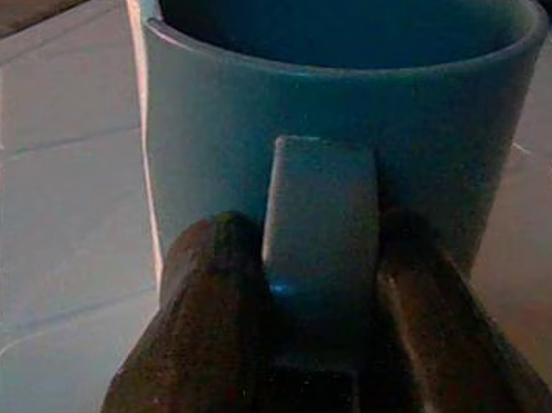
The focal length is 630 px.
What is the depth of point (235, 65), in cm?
8.6
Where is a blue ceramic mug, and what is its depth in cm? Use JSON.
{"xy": [323, 87], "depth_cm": 8.4}
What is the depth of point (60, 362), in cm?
16.1
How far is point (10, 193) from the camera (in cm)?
23.2
